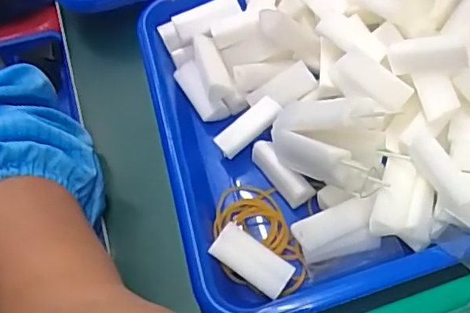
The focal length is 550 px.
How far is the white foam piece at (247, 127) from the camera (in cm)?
35.4
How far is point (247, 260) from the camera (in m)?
0.299
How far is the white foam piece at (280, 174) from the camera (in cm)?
34.0
